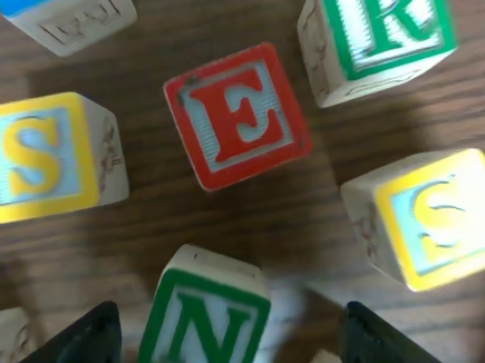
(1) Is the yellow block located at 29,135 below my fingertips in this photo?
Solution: no
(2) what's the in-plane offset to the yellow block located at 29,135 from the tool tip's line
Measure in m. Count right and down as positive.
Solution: (-0.049, -0.046)
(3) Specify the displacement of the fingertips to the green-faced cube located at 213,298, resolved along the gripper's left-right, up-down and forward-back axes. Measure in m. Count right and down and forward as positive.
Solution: (-0.002, -0.008, 0.001)
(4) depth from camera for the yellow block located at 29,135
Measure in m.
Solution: 0.092
